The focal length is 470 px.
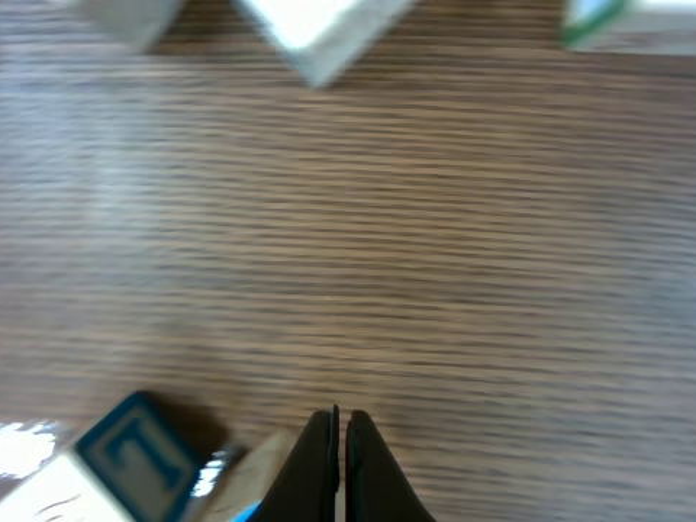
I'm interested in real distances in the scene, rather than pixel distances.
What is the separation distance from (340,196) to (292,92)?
0.027 meters

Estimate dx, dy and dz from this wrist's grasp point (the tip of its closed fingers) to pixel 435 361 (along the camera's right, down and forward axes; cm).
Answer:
(2.4, -0.9, 2.4)

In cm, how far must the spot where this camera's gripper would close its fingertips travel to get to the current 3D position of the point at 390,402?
2.9

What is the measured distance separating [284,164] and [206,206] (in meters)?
0.022

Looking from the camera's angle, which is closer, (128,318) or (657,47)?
(657,47)

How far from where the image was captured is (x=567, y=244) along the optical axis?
11.3 cm

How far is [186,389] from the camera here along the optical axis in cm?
12.2

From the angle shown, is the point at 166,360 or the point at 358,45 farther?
the point at 166,360

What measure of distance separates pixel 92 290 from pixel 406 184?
0.084m

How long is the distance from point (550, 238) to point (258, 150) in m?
0.073

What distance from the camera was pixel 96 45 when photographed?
11.0 centimetres

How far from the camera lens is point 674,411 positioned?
0.387 ft

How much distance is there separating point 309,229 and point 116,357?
0.201ft

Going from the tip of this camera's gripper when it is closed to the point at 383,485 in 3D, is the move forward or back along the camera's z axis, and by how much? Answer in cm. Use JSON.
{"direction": "back", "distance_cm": 3.2}

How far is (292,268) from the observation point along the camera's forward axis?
0.116 meters

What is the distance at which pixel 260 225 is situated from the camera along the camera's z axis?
0.115 metres

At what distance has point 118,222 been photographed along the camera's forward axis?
0.116 meters

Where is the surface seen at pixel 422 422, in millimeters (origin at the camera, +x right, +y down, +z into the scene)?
(19, 41, 121)

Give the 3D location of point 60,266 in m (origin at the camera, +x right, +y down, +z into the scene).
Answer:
(-0.074, 0.001, 0.119)

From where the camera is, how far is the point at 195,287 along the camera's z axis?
0.118 metres

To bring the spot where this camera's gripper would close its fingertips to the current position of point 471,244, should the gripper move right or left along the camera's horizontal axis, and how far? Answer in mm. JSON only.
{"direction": "right", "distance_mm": 31}

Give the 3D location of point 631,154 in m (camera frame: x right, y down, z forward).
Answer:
(0.065, -0.025, 0.109)

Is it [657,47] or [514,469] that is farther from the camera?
[514,469]

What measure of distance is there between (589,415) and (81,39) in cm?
15.5

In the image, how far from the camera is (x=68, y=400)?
124 millimetres
